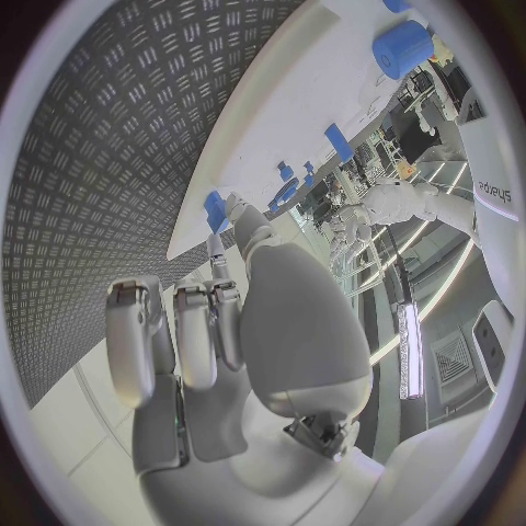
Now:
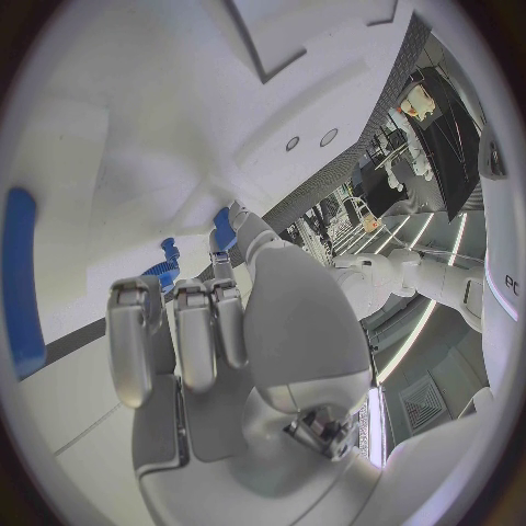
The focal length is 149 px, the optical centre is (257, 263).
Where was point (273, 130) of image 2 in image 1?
[355, 117]
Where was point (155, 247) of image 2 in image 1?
[300, 164]
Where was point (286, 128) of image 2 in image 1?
[358, 115]
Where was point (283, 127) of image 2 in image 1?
[357, 115]
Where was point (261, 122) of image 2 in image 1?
[353, 115]
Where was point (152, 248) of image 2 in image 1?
[299, 164]
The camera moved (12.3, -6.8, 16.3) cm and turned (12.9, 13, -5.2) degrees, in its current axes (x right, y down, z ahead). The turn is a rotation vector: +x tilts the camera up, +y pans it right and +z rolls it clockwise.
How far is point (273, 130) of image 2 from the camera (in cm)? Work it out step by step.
Same point in image 1: (355, 117)
Lens distortion: too large to triangulate
Depth by eye ≈ 8.3 cm
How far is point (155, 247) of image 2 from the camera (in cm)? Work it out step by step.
Same point in image 1: (300, 164)
Lens distortion: too large to triangulate
Depth by eye ≈ 11.8 cm
